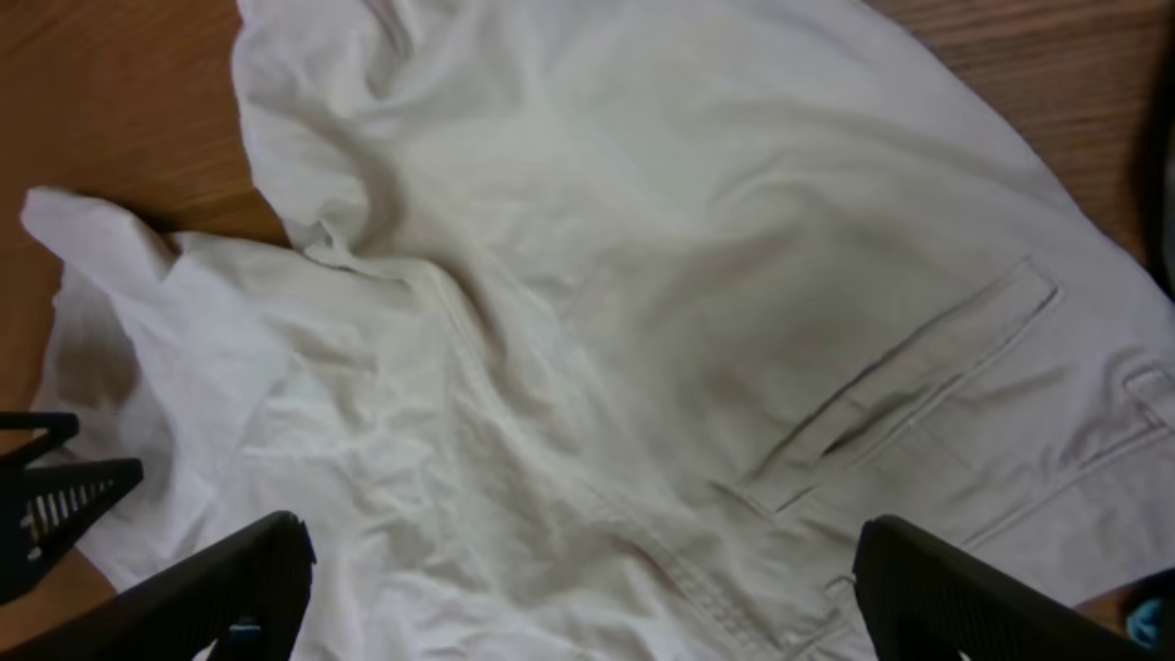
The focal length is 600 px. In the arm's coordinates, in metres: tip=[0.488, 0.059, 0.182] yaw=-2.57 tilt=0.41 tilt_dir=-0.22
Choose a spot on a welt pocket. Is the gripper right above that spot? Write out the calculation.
Welt pocket: at (968, 336)
Where the gripper would land: (706, 350)
Gap right in the image ~ 0.105 m
Gap up in the image ~ 0.012 m
Image right, in the arm's axes = (cos(yaw), sin(yaw)) = (cos(-2.57), sin(-2.57)) = (-0.841, -0.541)
Image up, in the arm's axes = (-sin(yaw), cos(yaw)) = (0.541, -0.841)
Move = gap right * image right + gap up * image up = 0.105 * (-0.841, -0.541) + 0.012 * (0.541, -0.841) = (-0.082, -0.067) m
Target = tip + move = (0.488, 0.059) + (-0.082, -0.067) = (0.406, -0.008) m
Length of the move = sqrt((-0.082)**2 + (-0.067)**2) = 0.106 m
Lined up (within 0.02 m)? 0.106 >= 0.02, so no
